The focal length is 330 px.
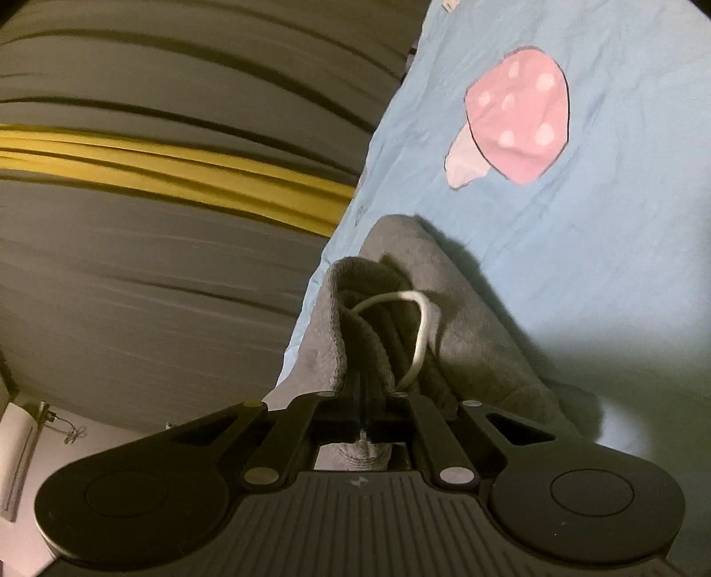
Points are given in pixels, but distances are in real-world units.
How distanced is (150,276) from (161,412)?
942 mm

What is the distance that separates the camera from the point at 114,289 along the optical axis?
1153mm

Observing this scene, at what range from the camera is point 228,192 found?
1063mm

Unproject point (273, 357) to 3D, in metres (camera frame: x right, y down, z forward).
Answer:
(-0.424, 0.259, 1.567)

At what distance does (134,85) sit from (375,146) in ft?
3.343

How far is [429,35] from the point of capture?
1.156 feet

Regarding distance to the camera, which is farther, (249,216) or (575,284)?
(249,216)

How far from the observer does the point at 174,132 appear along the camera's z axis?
2.985 ft

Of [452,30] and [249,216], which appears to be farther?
[249,216]

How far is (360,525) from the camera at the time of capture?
0.148 ft

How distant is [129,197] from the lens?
979 mm

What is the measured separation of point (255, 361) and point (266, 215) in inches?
30.05

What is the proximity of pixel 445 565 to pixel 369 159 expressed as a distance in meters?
0.520

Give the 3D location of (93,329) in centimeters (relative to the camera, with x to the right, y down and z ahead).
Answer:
(-130.3, 12.1, 122.8)

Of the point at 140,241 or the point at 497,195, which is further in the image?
the point at 140,241

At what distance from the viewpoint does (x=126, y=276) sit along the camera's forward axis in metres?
1.143

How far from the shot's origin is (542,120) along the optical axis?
156mm
